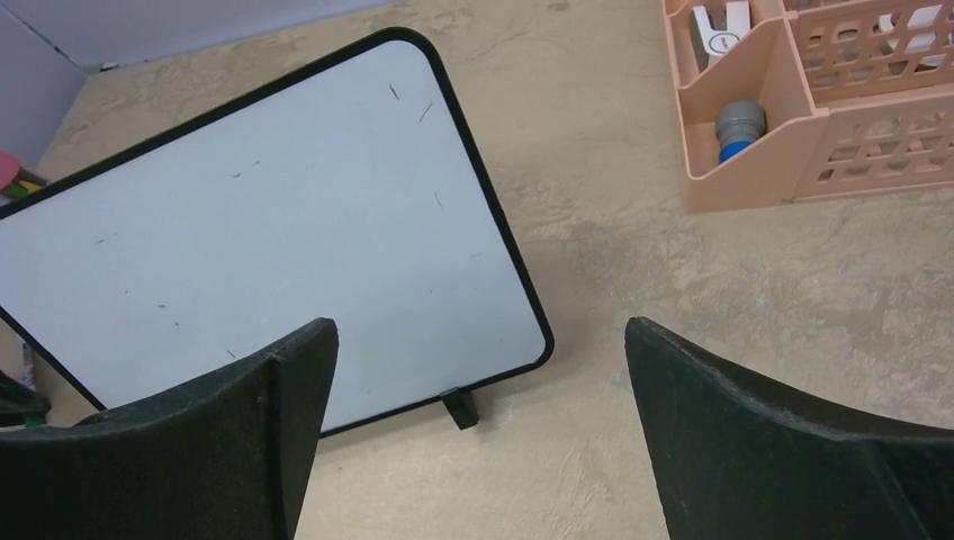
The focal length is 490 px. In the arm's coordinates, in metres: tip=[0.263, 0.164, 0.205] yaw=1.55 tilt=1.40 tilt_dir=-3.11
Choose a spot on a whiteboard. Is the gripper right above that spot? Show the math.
Whiteboard: at (299, 210)
Going straight down, the gripper lands at: (573, 440)
Gap right in the image ≈ -0.115 m
Gap up in the image ≈ 0.099 m
Image right, in the arm's axes = (cos(yaw), sin(yaw)) = (cos(1.55), sin(1.55)) = (0.021, 1.000)
Image up, in the arm's axes = (-sin(yaw), cos(yaw)) = (-1.000, 0.021)
Move = gap right × image right + gap up × image up = -0.115 × (0.021, 1.000) + 0.099 × (-1.000, 0.021) = (-0.101, -0.113) m
New position = tip + move = (0.263, 0.164) + (-0.101, -0.113) = (0.162, 0.051) m
Distance to move = √((-0.101)² + (-0.113)²) = 0.152 m
Lined up (within 0.02 m)? 0.152 ≥ 0.02, so no
